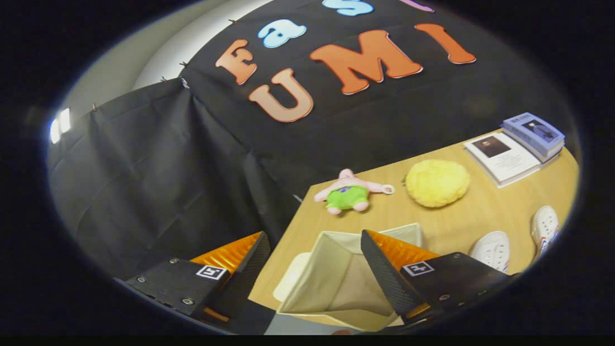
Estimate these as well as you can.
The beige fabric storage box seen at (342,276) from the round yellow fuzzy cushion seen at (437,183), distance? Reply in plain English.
Just about 33.1 centimeters.
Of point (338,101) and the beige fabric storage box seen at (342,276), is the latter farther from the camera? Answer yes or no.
no
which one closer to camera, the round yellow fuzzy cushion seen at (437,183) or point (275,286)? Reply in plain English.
The round yellow fuzzy cushion seen at (437,183) is nearer the lens.
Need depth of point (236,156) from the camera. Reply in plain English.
It's roughly 100.3 centimeters from the lens.
